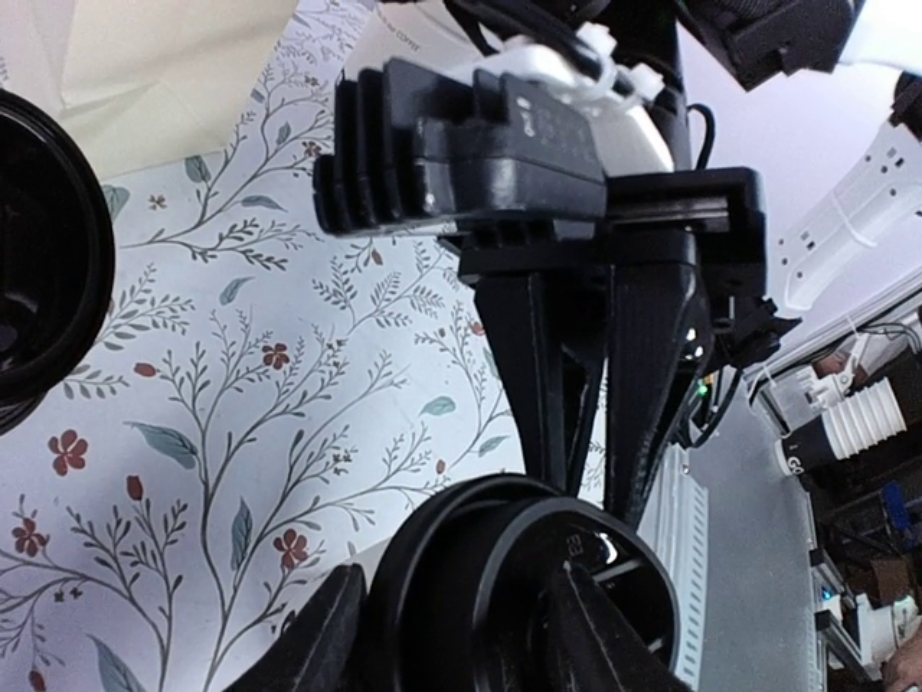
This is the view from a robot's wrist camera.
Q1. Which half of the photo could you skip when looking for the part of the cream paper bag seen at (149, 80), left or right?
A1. right

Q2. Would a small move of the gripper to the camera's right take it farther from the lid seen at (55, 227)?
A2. yes

